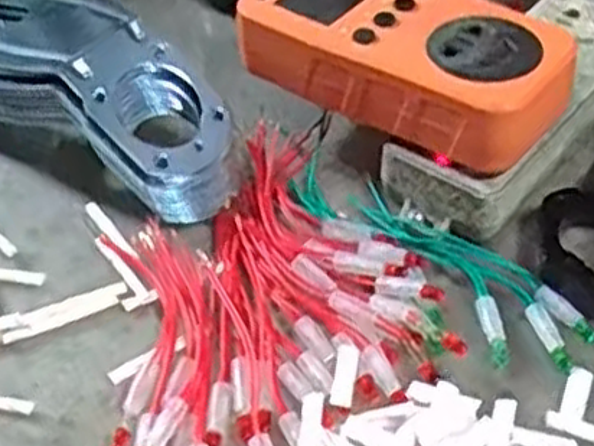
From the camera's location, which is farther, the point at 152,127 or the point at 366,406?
the point at 152,127

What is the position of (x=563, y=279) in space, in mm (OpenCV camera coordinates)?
(97, 21, 349)

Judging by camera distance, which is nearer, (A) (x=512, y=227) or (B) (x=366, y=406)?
(B) (x=366, y=406)

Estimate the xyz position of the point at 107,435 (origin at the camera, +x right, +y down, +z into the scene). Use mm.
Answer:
(-62, 70, 316)

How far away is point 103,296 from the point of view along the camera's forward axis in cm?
35.7

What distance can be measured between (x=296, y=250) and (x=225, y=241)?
0.093 ft

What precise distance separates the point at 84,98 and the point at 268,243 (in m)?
0.089

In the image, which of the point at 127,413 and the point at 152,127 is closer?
the point at 127,413

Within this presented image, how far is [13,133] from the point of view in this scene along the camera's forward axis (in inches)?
16.04

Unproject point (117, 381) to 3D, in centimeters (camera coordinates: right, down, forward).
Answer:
(-6.2, 5.5, 33.1)

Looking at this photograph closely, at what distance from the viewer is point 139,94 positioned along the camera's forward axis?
0.377 meters

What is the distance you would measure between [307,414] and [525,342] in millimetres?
83

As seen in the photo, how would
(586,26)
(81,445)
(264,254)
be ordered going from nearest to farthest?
1. (81,445)
2. (264,254)
3. (586,26)

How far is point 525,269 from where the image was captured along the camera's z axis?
0.359 metres

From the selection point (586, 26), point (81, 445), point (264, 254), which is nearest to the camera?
point (81, 445)

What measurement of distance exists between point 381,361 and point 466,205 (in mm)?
71

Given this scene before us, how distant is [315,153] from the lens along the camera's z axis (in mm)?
402

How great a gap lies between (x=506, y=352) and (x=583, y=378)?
27 millimetres

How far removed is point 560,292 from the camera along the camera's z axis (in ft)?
1.150

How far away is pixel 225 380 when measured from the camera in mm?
327

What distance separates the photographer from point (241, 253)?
36.5cm

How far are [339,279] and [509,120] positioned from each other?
0.084 metres

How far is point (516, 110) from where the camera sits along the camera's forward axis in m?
0.335
